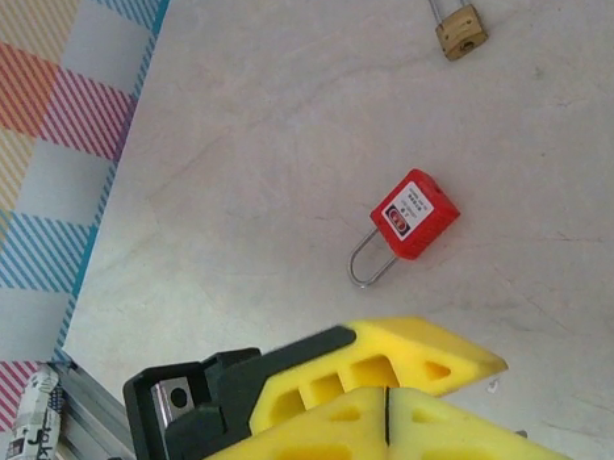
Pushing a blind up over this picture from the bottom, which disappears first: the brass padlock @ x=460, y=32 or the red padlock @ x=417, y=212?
the red padlock
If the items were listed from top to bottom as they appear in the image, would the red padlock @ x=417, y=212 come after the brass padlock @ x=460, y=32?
yes
